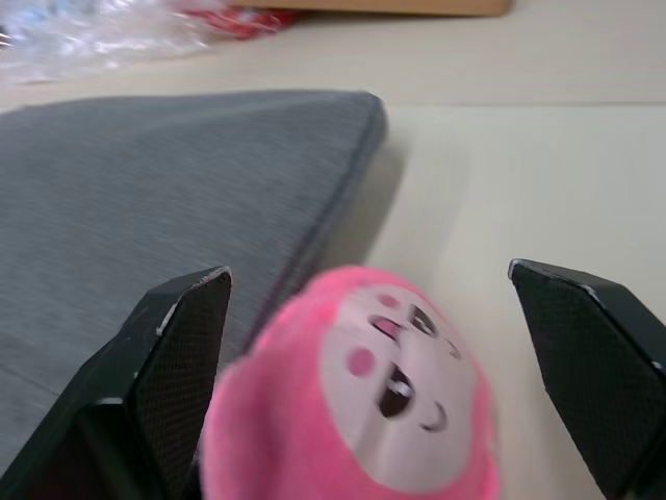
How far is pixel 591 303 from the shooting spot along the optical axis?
70 mm

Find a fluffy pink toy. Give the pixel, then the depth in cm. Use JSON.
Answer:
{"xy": [355, 401], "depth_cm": 9.2}

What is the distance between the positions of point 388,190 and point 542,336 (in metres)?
0.130

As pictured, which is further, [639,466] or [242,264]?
[242,264]

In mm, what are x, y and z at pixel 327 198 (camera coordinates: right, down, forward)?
(-3, -20, 172)

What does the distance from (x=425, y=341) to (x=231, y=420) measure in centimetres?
5.5

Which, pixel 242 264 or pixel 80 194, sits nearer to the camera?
pixel 242 264

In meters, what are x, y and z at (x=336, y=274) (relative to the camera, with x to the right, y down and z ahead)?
(0.001, 0.009, 0.130)

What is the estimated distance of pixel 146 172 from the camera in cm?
20.1

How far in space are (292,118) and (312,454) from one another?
0.555 feet

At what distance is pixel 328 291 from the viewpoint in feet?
0.395

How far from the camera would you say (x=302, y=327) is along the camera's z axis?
0.110 m

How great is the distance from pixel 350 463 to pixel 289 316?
44 millimetres

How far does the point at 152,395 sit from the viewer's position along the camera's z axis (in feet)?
0.199

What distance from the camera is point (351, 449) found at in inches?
3.40

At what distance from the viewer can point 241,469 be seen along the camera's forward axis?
3.56 inches

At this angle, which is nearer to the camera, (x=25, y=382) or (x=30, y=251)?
(x=25, y=382)

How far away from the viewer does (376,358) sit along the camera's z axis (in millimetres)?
100
